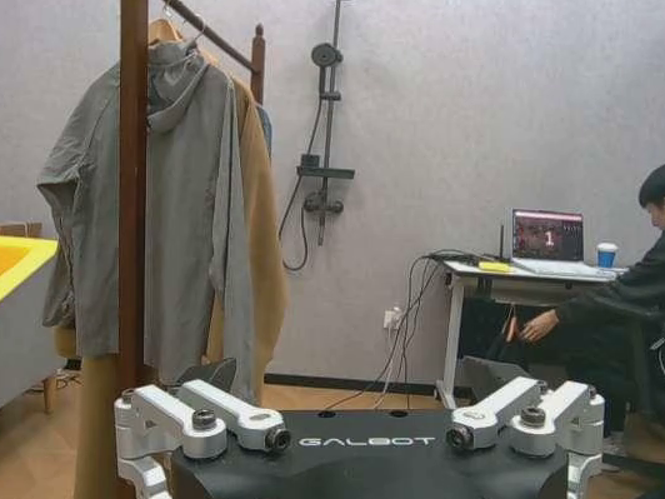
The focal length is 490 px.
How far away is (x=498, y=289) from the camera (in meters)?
2.039

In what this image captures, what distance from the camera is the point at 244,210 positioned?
3.275ft

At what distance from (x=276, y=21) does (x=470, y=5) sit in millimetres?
930

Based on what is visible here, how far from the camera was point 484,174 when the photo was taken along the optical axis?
8.002 ft

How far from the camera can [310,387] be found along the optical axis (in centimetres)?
254.4

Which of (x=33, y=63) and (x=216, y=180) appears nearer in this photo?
(x=216, y=180)

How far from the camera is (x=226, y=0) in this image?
92.38 inches

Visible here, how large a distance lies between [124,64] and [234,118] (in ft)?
0.720

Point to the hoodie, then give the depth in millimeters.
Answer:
(175, 198), 1011 millimeters

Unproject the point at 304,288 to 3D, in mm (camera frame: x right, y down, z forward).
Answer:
(-143, 197, 2499)

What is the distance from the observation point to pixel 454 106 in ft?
7.884

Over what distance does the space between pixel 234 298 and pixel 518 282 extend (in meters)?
1.486

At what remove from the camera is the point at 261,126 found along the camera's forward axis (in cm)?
106.9

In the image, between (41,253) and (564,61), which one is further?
(564,61)

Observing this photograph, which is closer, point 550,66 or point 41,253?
point 41,253

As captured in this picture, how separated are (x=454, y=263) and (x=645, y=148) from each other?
119.1 cm

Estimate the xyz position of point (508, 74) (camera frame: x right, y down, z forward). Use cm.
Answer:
(85.0, -84.8, 238.6)

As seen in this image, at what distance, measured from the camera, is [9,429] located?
1890mm
